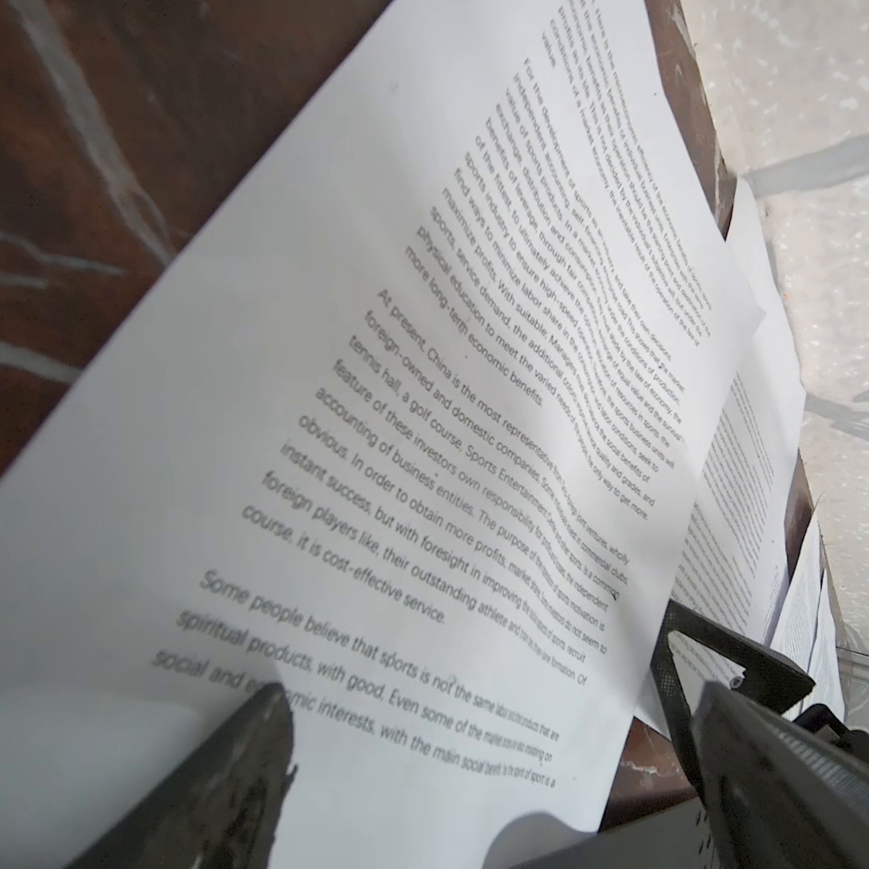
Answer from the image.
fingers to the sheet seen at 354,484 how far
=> I'd put it at 5 cm.
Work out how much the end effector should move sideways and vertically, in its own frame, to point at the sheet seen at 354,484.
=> Move 3 cm left and 3 cm up.
